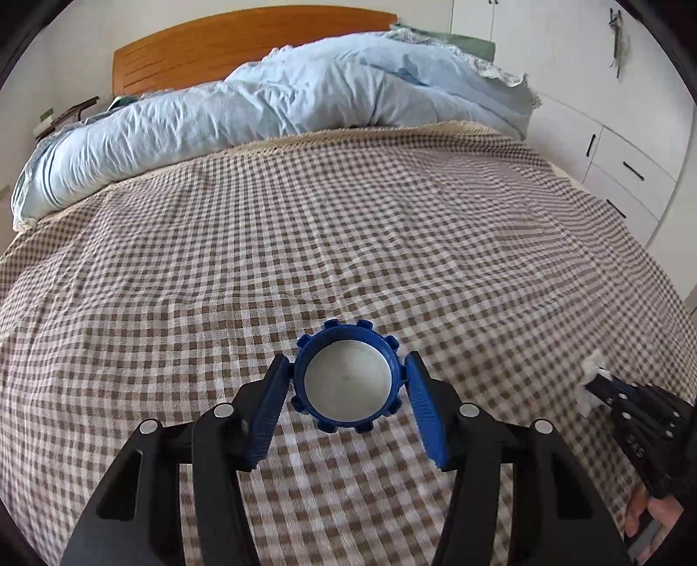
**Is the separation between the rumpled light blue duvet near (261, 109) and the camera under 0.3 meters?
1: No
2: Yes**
1

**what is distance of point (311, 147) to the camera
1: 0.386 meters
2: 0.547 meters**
1

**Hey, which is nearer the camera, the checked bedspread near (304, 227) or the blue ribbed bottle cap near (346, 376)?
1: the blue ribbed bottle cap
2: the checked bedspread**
1

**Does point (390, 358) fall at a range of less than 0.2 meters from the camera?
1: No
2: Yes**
2

